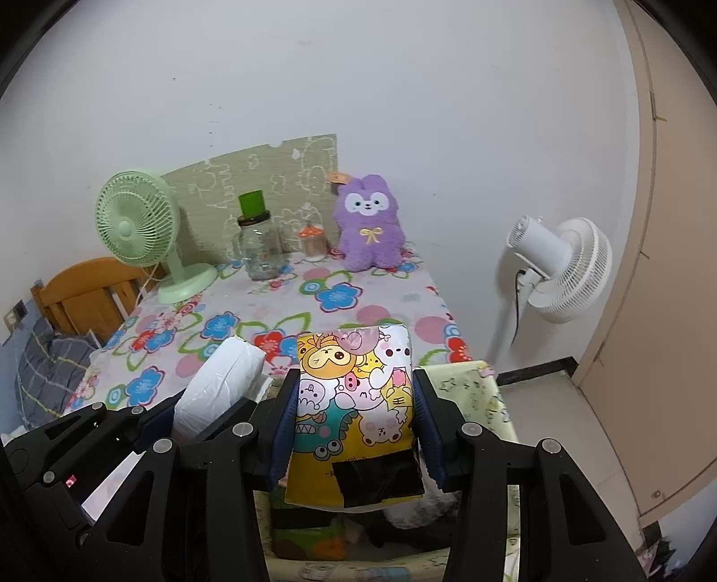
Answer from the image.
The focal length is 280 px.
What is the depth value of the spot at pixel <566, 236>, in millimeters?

530 millimeters, roughly.

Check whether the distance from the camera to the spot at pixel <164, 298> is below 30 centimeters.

no

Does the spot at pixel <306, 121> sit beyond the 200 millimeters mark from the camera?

yes

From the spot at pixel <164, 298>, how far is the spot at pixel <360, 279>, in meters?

That's roughly 0.46 meters.

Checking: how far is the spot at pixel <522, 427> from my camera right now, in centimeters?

It's roughly 92 centimeters from the lens.

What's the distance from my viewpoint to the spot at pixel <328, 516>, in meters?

That's 0.15 meters.

